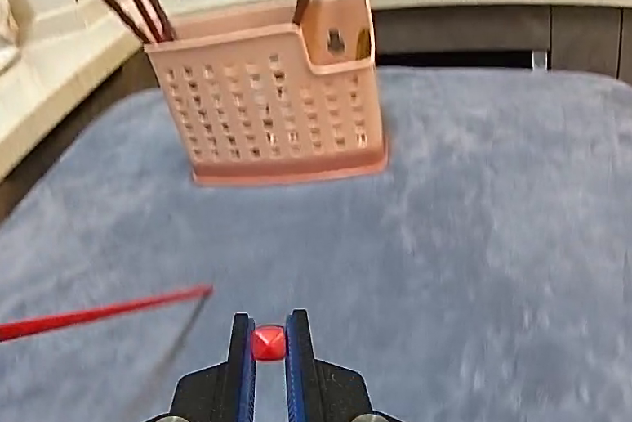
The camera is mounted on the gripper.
- Looking at the pink holder, how wide is it (metres)? Answer in JSON.
- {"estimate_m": 0.180}
- Where along the depth axis is the pink holder, counting from the camera (metres)? Answer in JSON.
- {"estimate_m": 0.408}
- From this vantage point, how far off is the brown wooden chopstick seen at (x=122, y=11) (metres)? Answer in JSON.
- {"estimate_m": 0.375}
